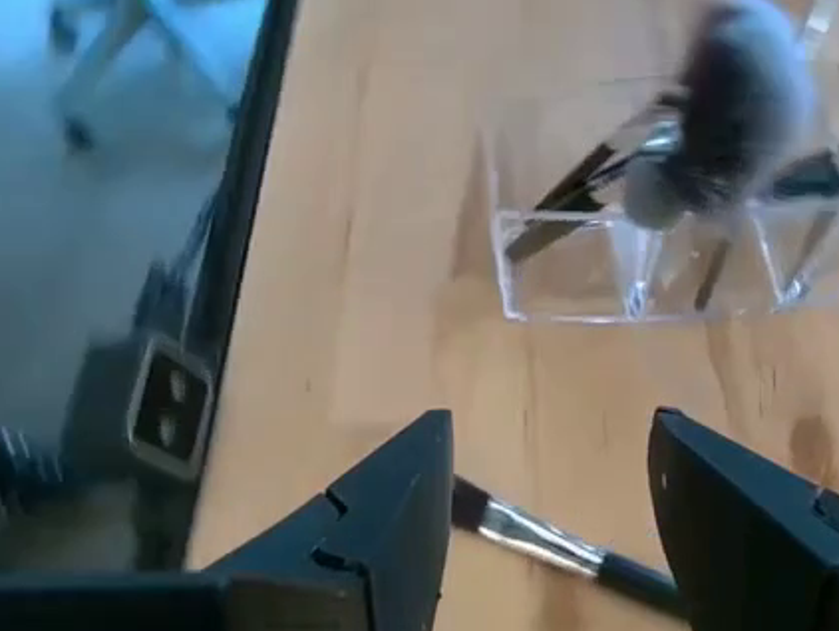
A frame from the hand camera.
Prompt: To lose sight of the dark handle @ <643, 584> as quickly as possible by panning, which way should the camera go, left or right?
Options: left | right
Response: left

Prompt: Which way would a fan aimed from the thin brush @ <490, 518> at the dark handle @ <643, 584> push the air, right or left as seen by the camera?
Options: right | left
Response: right

